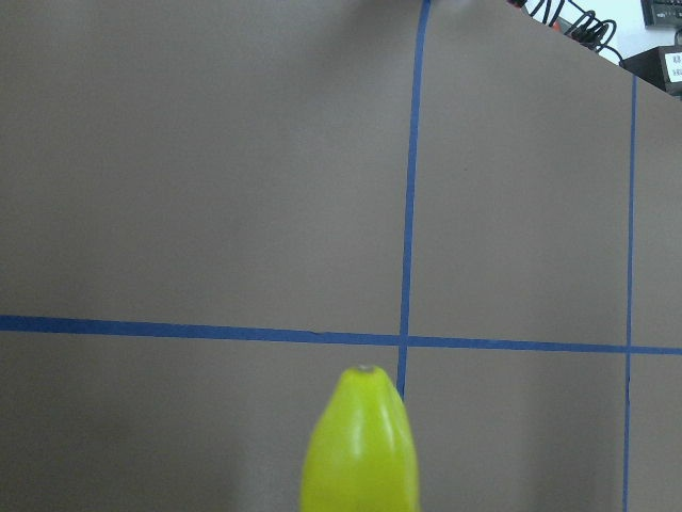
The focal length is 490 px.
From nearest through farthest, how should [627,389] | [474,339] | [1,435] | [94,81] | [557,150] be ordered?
[1,435]
[94,81]
[474,339]
[557,150]
[627,389]

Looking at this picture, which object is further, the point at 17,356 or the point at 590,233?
the point at 590,233

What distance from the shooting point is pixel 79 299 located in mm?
341

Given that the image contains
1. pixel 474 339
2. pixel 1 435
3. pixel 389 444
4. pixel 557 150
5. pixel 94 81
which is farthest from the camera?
pixel 557 150

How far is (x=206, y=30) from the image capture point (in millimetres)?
395

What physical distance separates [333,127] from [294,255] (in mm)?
124

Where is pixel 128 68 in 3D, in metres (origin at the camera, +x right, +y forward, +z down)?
(-0.156, 0.363, -0.139)

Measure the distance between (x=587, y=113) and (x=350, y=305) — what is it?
0.45 meters

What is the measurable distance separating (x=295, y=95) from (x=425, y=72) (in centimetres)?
15.8

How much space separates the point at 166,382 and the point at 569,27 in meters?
0.79

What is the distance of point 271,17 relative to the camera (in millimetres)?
424

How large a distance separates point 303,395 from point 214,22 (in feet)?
1.04

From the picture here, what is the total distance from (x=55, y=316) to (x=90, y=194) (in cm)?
8.6

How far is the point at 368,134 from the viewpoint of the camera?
472 mm

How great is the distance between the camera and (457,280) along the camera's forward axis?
0.52 metres

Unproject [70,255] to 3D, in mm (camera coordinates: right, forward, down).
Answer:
(-185, 339, -2)

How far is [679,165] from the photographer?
0.78 m

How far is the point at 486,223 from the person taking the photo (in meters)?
0.55

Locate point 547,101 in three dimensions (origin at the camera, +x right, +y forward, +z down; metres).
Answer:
(0.256, 0.615, -0.194)

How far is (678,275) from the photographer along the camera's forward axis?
0.76 m

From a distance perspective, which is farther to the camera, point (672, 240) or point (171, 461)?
point (672, 240)

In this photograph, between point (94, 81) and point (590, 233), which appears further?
point (590, 233)

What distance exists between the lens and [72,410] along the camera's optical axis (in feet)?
1.10
